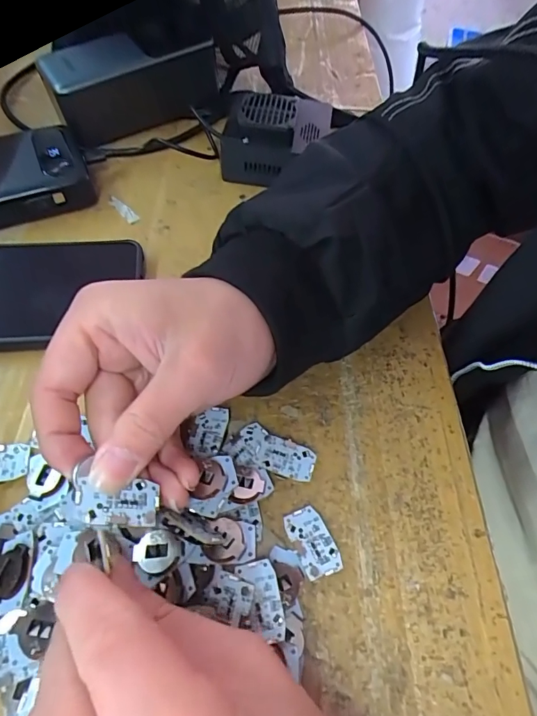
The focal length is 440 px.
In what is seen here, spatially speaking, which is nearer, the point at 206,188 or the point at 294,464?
the point at 294,464

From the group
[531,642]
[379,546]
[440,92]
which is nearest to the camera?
[379,546]

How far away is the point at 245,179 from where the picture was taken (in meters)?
0.328

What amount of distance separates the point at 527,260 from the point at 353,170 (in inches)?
3.92

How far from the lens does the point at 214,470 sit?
19.4 centimetres

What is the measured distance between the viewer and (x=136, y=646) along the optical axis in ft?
0.346

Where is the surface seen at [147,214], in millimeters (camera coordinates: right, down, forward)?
(-86, -102, 310)

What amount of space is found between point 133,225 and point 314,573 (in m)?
0.245

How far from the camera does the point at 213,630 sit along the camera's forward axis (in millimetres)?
139

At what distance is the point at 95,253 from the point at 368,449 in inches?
7.92

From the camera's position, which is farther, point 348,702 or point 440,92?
point 440,92

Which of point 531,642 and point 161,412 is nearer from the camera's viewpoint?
point 161,412

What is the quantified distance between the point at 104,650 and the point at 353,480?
0.451ft

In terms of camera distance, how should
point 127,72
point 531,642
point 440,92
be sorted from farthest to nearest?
1. point 127,72
2. point 531,642
3. point 440,92

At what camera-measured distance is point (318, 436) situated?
229 mm

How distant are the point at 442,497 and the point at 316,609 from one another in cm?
8.1

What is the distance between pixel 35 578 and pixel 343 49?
1.754 feet

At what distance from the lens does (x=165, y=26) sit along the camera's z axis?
35.7 cm

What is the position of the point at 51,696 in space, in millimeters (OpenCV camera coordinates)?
(-52, 82, 105)

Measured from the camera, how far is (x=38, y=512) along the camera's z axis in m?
0.195

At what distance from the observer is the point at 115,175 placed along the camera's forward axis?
33.3 centimetres

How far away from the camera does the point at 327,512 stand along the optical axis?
0.208 metres

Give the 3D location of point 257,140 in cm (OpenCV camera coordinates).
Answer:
(-0.7, -14.9, 30.1)
